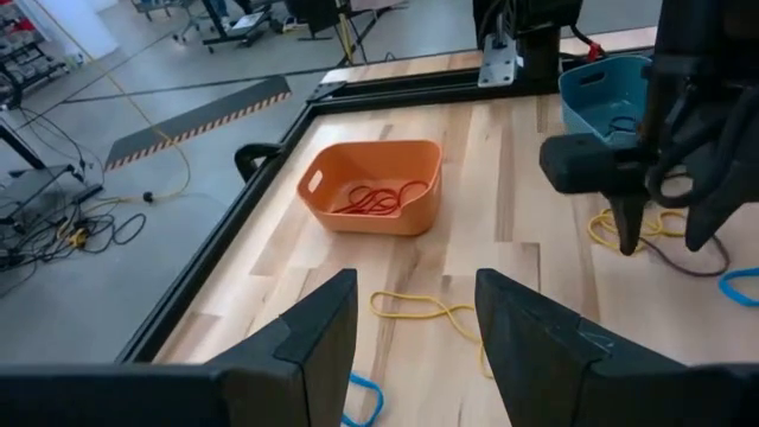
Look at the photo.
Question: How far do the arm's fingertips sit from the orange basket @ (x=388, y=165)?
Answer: 366 millimetres

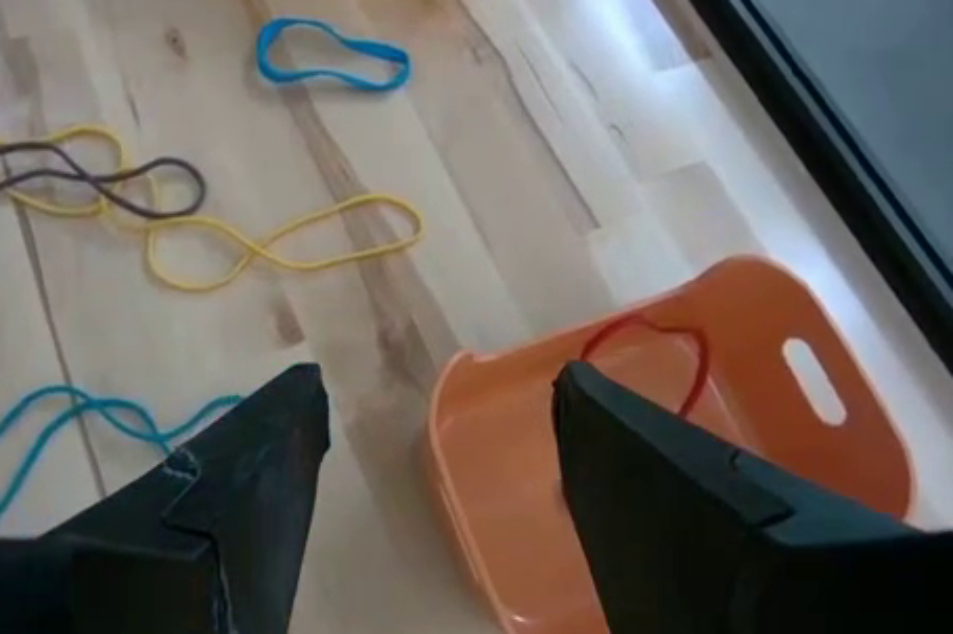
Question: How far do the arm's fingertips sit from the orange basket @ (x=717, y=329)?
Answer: 205 millimetres

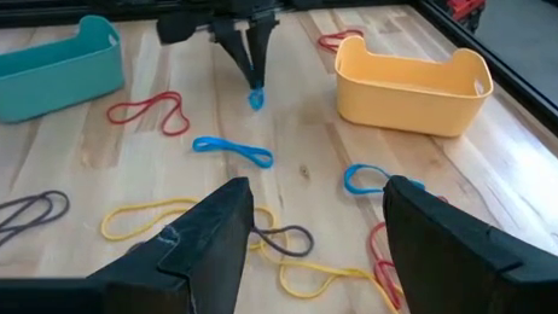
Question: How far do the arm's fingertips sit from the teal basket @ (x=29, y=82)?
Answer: 393 millimetres

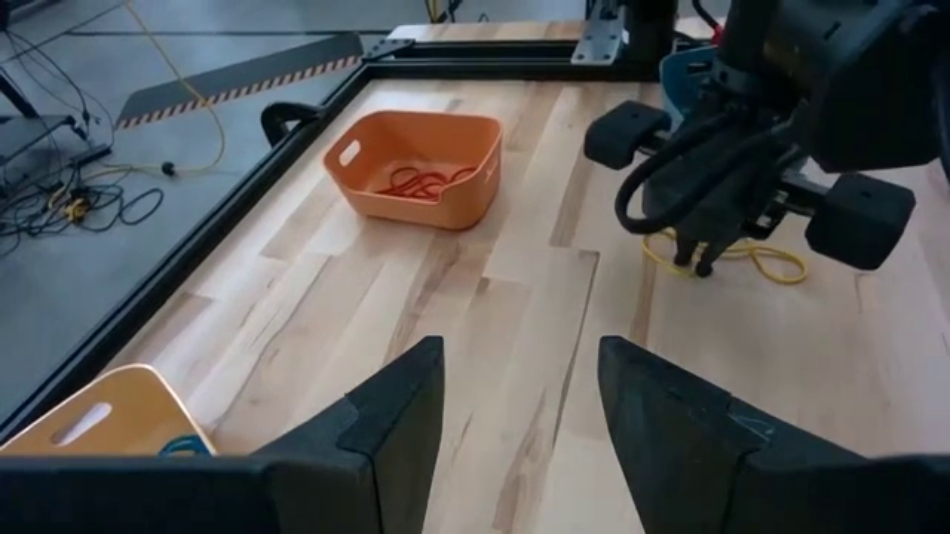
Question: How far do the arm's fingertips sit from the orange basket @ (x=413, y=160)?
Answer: 421 millimetres

